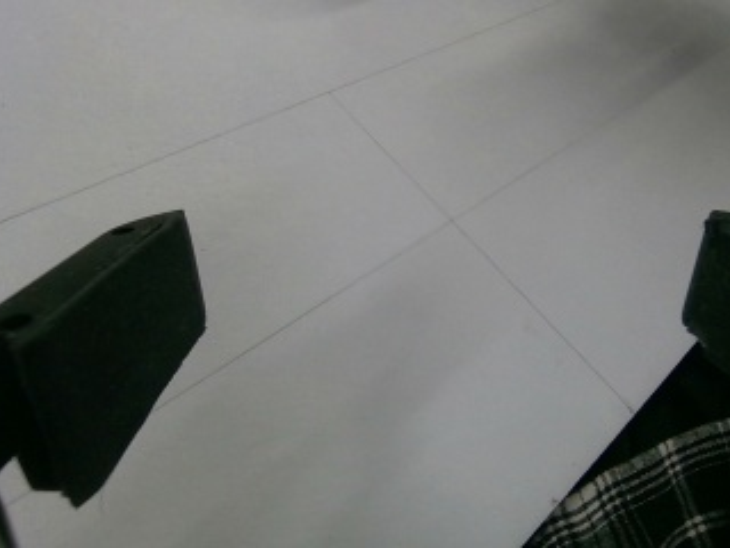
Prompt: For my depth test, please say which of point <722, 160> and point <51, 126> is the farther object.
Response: My answer is point <722, 160>.

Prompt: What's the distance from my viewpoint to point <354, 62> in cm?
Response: Its depth is about 26.4 cm.

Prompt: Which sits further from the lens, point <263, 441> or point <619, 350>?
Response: Point <619, 350> is further away.

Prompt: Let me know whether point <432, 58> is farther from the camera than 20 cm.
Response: yes

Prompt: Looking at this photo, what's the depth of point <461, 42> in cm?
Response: About 28.5 cm from the camera.

